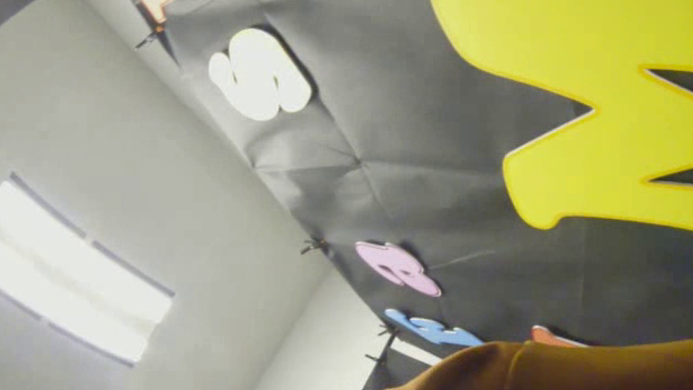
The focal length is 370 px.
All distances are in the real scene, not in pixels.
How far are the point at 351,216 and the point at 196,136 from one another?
1380 mm

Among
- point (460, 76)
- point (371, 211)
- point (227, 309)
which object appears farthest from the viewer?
point (227, 309)

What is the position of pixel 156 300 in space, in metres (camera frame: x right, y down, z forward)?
(-1.026, 0.555, 1.611)

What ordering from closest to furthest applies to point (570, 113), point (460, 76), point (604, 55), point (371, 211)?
point (604, 55)
point (570, 113)
point (460, 76)
point (371, 211)

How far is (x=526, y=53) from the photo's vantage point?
0.876 feet

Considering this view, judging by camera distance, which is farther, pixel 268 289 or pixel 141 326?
pixel 268 289

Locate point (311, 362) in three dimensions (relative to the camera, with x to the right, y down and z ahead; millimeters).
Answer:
(-231, 1054, 1805)

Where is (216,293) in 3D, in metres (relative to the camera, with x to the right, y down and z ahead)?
(-0.753, 0.587, 1.844)

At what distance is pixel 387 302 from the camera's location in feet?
3.206

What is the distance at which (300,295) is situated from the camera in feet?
7.127

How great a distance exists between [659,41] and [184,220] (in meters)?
1.940

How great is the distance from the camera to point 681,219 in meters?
0.243

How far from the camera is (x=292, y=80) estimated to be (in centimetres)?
55.2

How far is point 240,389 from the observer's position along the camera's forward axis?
6.099ft

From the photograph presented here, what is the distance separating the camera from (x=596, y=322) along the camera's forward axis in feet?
1.407

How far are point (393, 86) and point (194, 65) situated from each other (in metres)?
0.519

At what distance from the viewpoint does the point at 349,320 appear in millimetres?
1891

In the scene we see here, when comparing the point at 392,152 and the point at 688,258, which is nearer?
the point at 688,258

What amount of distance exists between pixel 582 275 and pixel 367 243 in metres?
0.482

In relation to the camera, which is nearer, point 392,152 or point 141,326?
point 392,152

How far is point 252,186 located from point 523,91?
1834mm

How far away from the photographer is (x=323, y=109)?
56.9 centimetres

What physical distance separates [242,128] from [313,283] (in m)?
1.654
